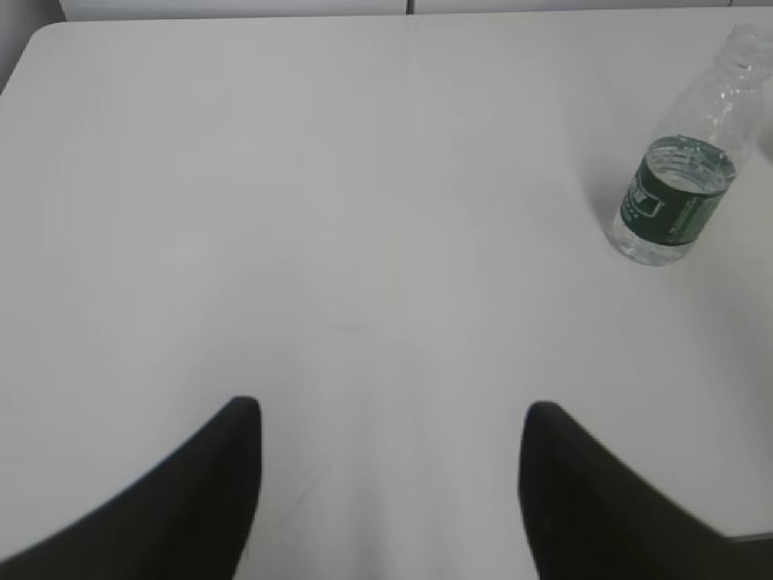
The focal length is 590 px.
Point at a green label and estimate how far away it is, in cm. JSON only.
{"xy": [664, 214], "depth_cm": 39.2}
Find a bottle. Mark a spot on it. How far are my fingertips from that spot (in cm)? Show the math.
Where the fingertips would meet: at (400, 433), depth: about 12.0 cm
Bottle: at (702, 145), depth: about 35.8 cm
Ahead = object depth - fingertip depth = 35.8 - 12.0 = 23.8 cm
Right of the fingertips: about 18.5 cm
Down from the fingertips: about -10.9 cm
Straight-line distance = sqrt(ahead^2 + right^2 + down^2) = sqrt(23.8^2 + 18.5^2 + (-10.9)^2) = 32.1 cm
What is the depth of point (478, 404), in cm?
36.1
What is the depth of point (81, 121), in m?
0.537
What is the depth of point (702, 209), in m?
0.380
